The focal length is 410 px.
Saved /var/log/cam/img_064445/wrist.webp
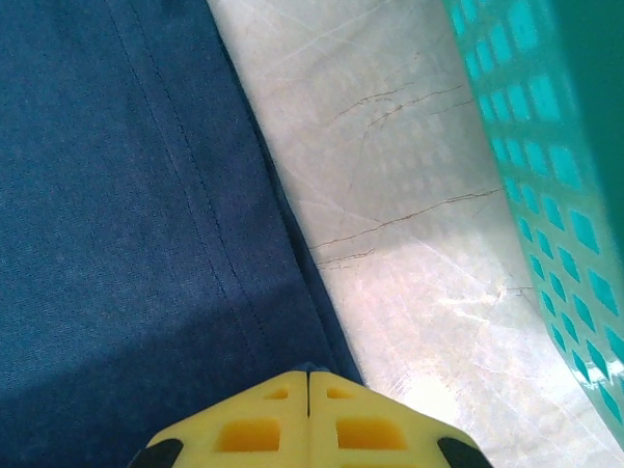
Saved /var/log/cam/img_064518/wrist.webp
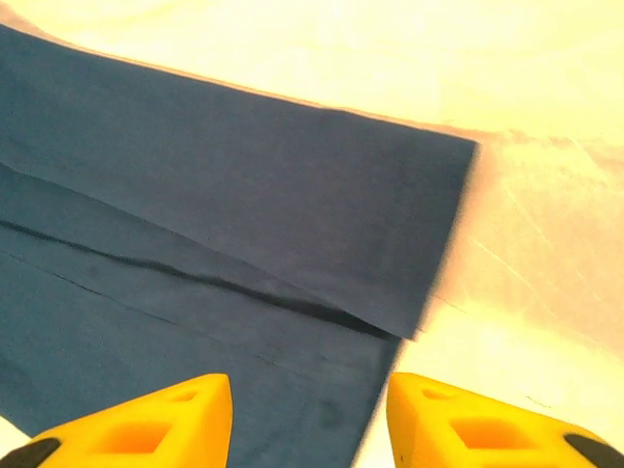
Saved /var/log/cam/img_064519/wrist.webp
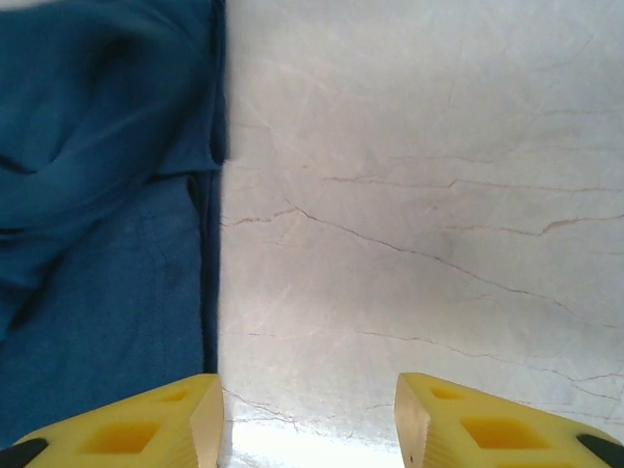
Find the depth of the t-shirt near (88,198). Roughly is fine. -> 17 cm
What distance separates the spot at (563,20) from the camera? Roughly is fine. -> 14 cm
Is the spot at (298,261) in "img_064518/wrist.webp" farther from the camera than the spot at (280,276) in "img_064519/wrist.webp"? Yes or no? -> yes
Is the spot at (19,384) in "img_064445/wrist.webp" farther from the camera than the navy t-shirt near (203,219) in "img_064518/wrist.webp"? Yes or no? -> no
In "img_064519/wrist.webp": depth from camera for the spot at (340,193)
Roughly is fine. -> 16 cm
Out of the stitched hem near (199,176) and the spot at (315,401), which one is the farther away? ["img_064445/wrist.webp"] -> the stitched hem near (199,176)
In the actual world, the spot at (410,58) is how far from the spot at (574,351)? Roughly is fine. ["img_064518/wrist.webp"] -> 15 cm
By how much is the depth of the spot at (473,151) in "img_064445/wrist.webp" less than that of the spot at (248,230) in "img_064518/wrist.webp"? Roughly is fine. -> 9 cm
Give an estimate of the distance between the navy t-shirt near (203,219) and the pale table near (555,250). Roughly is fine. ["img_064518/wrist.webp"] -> 17 cm
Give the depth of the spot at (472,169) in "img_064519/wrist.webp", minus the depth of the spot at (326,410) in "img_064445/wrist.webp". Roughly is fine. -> 8 cm
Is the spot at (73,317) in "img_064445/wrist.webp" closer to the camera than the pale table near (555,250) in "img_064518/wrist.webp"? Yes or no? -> yes
